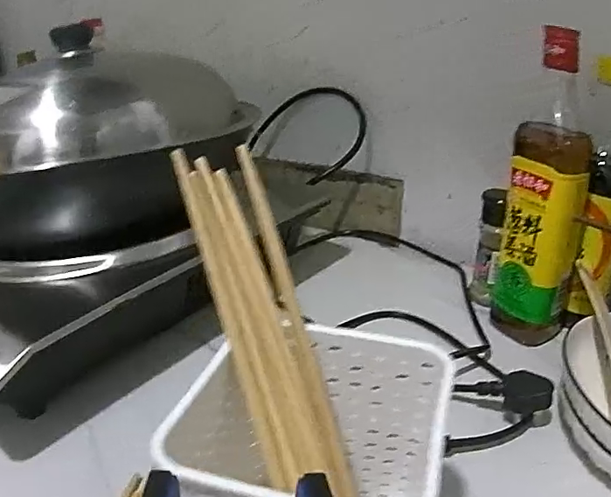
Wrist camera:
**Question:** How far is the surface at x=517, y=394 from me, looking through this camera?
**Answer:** The depth of the surface at x=517, y=394 is 33.2 centimetres.

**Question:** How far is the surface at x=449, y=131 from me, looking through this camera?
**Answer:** The depth of the surface at x=449, y=131 is 54.8 centimetres.

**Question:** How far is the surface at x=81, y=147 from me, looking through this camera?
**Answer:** The depth of the surface at x=81, y=147 is 35.8 centimetres.

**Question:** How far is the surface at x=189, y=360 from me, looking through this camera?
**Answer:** The depth of the surface at x=189, y=360 is 41.6 centimetres.

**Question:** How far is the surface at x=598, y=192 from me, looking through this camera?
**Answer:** The depth of the surface at x=598, y=192 is 40.4 centimetres.

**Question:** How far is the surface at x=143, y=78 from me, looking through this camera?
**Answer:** The depth of the surface at x=143, y=78 is 40.7 centimetres.

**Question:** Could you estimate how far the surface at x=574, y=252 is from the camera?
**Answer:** The z-distance from the camera to the surface at x=574, y=252 is 41.1 centimetres.

